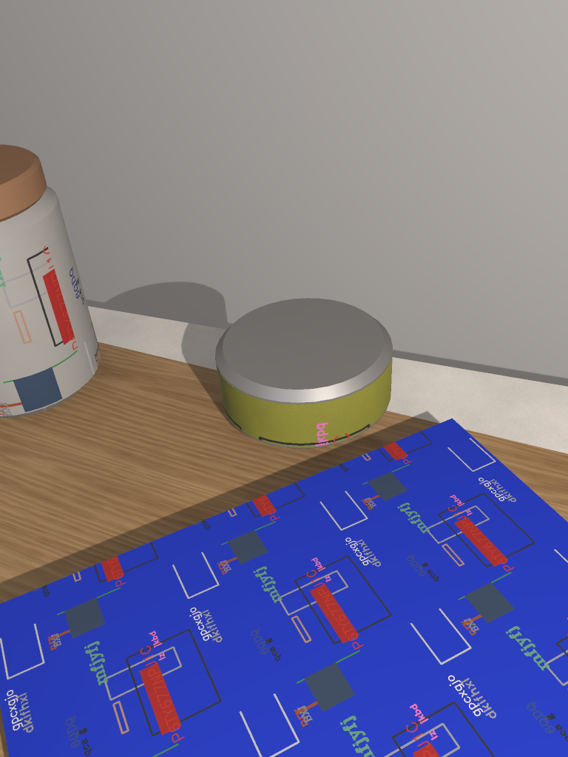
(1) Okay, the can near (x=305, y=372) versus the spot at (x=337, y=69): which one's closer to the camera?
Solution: can near (x=305, y=372)
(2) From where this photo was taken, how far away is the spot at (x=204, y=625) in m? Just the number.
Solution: 0.236
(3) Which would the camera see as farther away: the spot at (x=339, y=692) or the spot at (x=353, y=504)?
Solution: spot at (x=353, y=504)
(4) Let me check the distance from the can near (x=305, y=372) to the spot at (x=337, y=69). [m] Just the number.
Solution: 0.355
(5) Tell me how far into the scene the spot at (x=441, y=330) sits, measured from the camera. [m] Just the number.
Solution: 0.668
